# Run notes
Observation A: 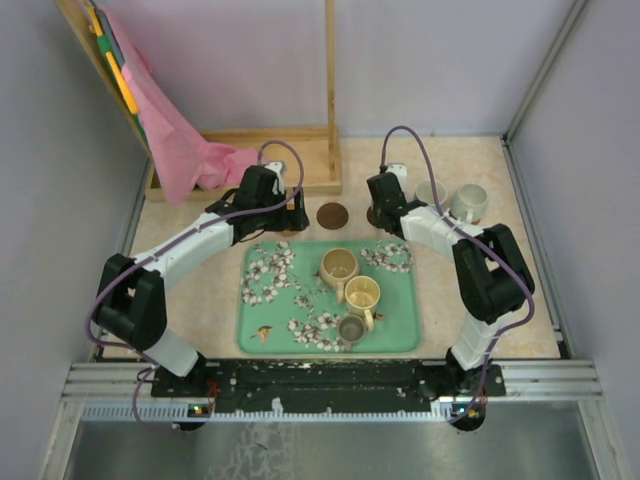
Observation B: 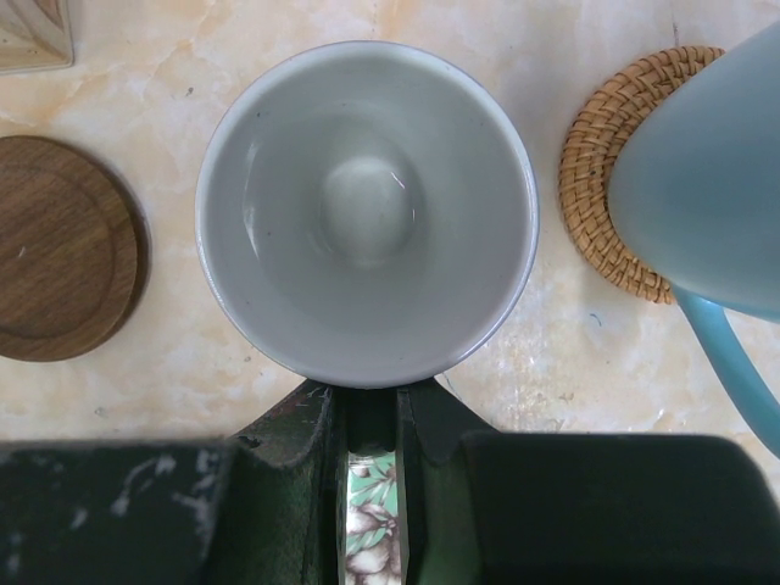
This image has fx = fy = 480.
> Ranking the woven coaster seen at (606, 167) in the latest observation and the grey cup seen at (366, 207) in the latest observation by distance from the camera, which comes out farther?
woven coaster
